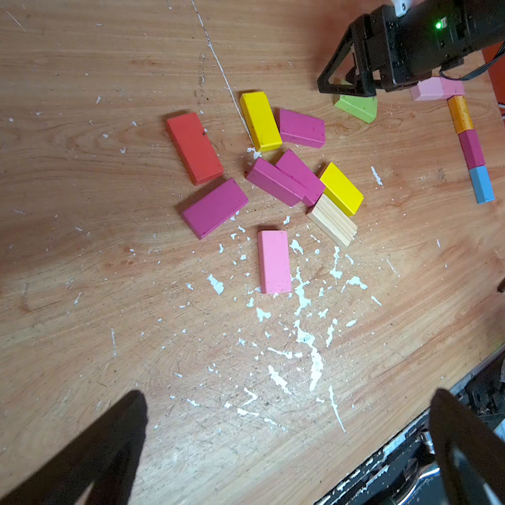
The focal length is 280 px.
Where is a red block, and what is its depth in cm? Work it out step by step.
Pixel: (195, 148)
Edges: (179, 154), (209, 140)
Size in the image = √((209 - 179)² + (154 - 140)²) = 33 px
Physical size ≈ 3.1 cm
Depth = focal length × physical size / size in the image = 280 × 3.1 / 33 = 26.3 cm
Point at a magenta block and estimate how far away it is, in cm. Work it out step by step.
Pixel: (217, 207)
Edges: (190, 227), (241, 189)
Size in the image = √((241 - 190)² + (227 - 189)²) = 64 px
Physical size ≈ 6.0 cm
Depth = focal length × physical size / size in the image = 280 × 6.0 / 64 = 26.2 cm
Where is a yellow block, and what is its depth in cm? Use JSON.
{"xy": [256, 109], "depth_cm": 30.3}
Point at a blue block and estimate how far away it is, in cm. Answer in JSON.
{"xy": [483, 192], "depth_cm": 46.6}
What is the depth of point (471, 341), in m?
0.419
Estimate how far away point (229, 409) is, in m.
0.261
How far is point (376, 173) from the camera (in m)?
0.384
